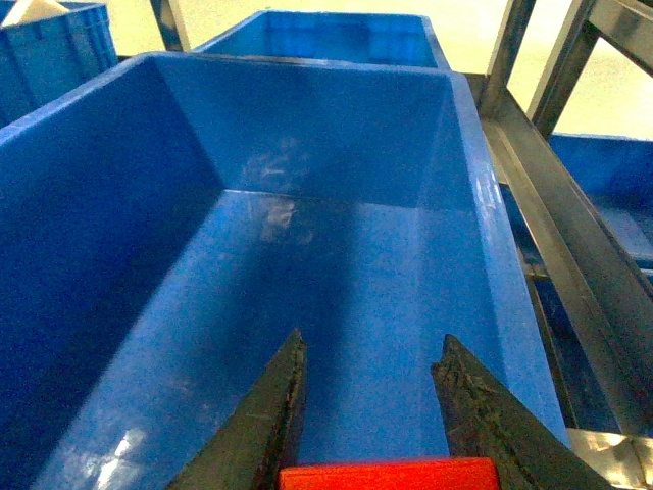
Tell me how far into the scene the large deep blue crate near (307,277) sits, measured from the camera.
a. 0.70m b. 0.43m c. 1.13m
-> b. 0.43m
If I'm looking through this camera, how far away is the shiny steel rack near (556,240)?
a. 1.11m b. 2.38m c. 0.51m d. 5.11m
-> c. 0.51m
How much distance lies between the point at (253,262) and the point at (41,96), point to point?
a. 0.53m b. 0.16m c. 0.29m d. 0.99m
-> a. 0.53m
What's the z-distance of the magnetic block near (388,475) from the camera?
a. 0.07m b. 0.04m
-> a. 0.07m
Which has the larger distance to the camera, the point at (41,96) or the point at (199,152)?
a. the point at (199,152) b. the point at (41,96)
-> b. the point at (41,96)
